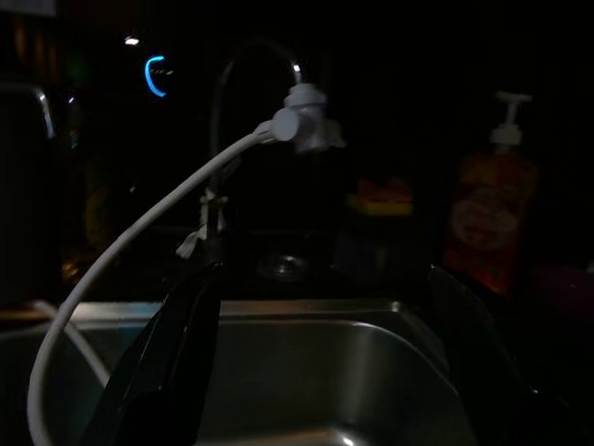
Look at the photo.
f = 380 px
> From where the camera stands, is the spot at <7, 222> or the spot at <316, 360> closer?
spot at <7, 222>
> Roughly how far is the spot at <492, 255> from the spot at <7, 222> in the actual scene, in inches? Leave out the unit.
21.2
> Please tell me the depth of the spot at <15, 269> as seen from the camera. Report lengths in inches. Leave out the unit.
15.5
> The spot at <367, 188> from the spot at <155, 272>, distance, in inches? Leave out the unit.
12.3
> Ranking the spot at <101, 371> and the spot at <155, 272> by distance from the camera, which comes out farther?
spot at <155, 272>
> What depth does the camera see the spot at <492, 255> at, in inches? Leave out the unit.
18.1
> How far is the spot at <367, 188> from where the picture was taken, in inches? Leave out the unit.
20.7
